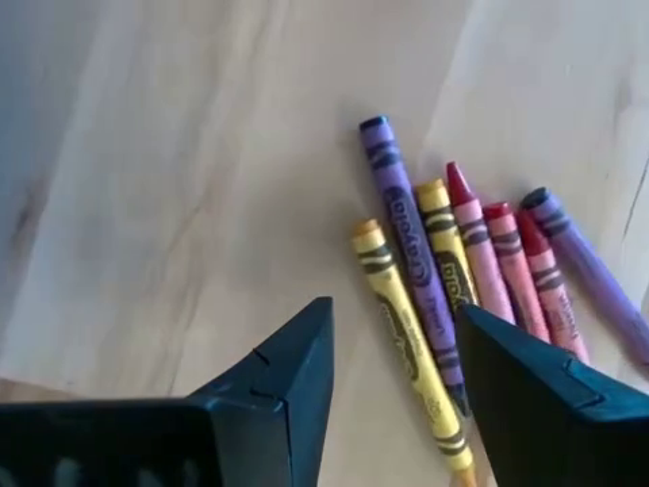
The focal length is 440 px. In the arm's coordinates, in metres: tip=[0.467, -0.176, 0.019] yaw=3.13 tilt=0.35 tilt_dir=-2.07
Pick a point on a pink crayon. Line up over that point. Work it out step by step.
Pink crayon: pixel (467, 203)
Going straight down, the gripper lands at: (391, 305)
Gap right in the picture ≈ 0.023 m
Gap up in the picture ≈ 0.029 m
Picture right, in the arm's axes = (cos(yaw), sin(yaw)) = (cos(3.13), sin(3.13)) = (-1.000, 0.012)
Picture up, in the arm's axes = (-sin(yaw), cos(yaw)) = (-0.012, -1.000)
Move = gap right * picture right + gap up * picture up = 0.023 * (-1.000, 0.012) + 0.029 * (-0.012, -1.000) = (-0.023, -0.029) m
New position = tip + move = (0.467, -0.176) + (-0.023, -0.029) = (0.444, -0.205) m
Length of the move = sqrt((-0.023)^2 + (-0.029)^2) = 0.037 m
Already lined up (within 0.02 m)? 0.037 >= 0.02, so no
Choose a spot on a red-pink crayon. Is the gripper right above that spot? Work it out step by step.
Red-pink crayon: pixel (548, 277)
Going straight down, the gripper lands at: (391, 305)
Gap right in the picture ≈ 0.049 m
Gap up in the picture ≈ 0.007 m
Picture right, in the arm's axes = (cos(yaw), sin(yaw)) = (cos(3.13), sin(3.13)) = (-1.000, 0.012)
Picture up, in the arm's axes = (-sin(yaw), cos(yaw)) = (-0.012, -1.000)
Move = gap right * picture right + gap up * picture up = 0.049 * (-1.000, 0.012) + 0.007 * (-0.012, -1.000) = (-0.049, -0.006) m
New position = tip + move = (0.467, -0.176) + (-0.049, -0.006) = (0.418, -0.182) m
Length of the move = sqrt((-0.049)^2 + (-0.006)^2) = 0.049 m
Lined up (within 0.02 m)? 0.049 >= 0.02, so no
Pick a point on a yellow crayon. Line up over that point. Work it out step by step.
Yellow crayon: pixel (371, 242)
Going straight down, the gripper lands at: (391, 305)
Gap right in the picture ≈ -0.006 m
Gap up in the picture ≈ 0.018 m
Picture right, in the arm's axes = (cos(yaw), sin(yaw)) = (cos(3.13), sin(3.13)) = (-1.000, 0.012)
Picture up, in the arm's axes = (-sin(yaw), cos(yaw)) = (-0.012, -1.000)
Move = gap right * picture right + gap up * picture up = -0.006 * (-1.000, 0.012) + 0.018 * (-0.012, -1.000) = (0.006, -0.018) m
New position = tip + move = (0.467, -0.176) + (0.006, -0.018) = (0.473, -0.194) m
Length of the move = sqrt(0.006^2 + (-0.018)^2) = 0.019 m
Already lined up (within 0.02 m)? 0.019 < 0.02, so yes
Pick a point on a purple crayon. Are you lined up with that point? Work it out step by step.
Purple crayon: pixel (376, 130)
Going straight down, the gripper lands at: (391, 305)
Gap right in the picture ≈ -0.005 m
Gap up in the picture ≈ 0.049 m
Picture right, in the arm's axes = (cos(yaw), sin(yaw)) = (cos(3.13), sin(3.13)) = (-1.000, 0.012)
Picture up, in the arm's axes = (-sin(yaw), cos(yaw)) = (-0.012, -1.000)
Move = gap right * picture right + gap up * picture up = -0.005 * (-1.000, 0.012) + 0.049 * (-0.012, -1.000) = (0.004, -0.049) m
New position = tip + move = (0.467, -0.176) + (0.004, -0.049) = (0.471, -0.225) m
Length of the move = sqrt(0.004^2 + (-0.049)^2) = 0.049 m
Lined up (within 0.02 m)? 0.049 >= 0.02, so no
